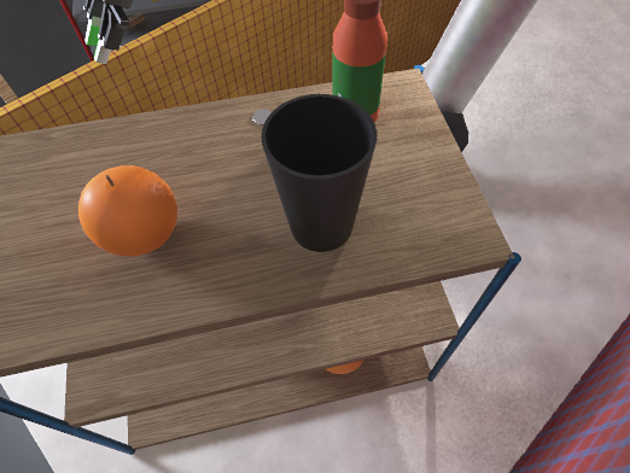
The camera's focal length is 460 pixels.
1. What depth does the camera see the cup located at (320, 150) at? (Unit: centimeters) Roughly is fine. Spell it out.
thirty-seven centimetres
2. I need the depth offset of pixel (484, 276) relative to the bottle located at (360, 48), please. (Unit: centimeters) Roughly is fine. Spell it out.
forty centimetres
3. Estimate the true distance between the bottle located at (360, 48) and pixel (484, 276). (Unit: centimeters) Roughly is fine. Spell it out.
fifty-three centimetres
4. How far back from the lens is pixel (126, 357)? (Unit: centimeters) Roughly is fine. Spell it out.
fifty-four centimetres
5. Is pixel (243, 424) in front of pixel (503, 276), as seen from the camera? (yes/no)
no
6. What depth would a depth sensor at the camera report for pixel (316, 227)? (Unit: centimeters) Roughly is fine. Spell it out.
thirty-five centimetres
